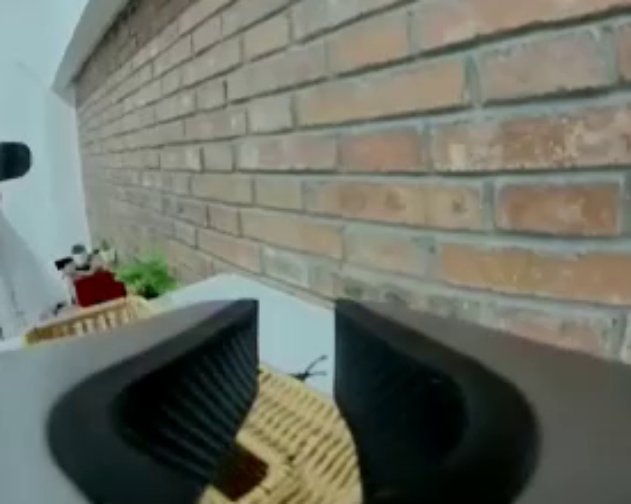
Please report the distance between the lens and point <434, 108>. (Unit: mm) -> 306 mm from the camera.
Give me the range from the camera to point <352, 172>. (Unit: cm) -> The depth is 40.2 cm.
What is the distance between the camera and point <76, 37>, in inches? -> The camera is 34.5 in from point <76, 37>.
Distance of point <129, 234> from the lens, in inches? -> I'd say 45.5 in.
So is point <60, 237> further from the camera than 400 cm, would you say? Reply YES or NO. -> NO
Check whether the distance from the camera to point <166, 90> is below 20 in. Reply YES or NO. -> NO
